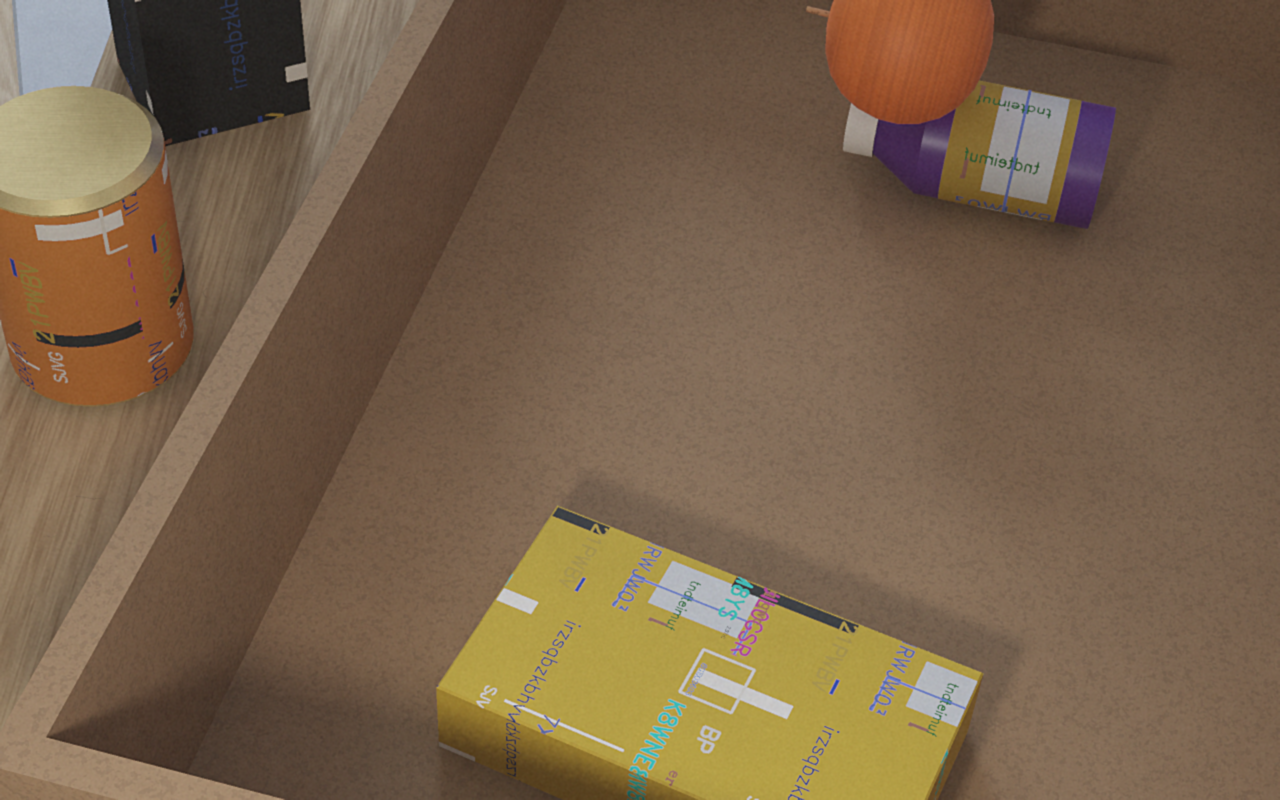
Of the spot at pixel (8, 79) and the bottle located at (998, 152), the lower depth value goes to the bottle located at (998, 152).
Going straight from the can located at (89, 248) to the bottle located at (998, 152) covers 38.3 centimeters.
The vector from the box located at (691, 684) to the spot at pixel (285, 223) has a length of 32.1 centimeters.
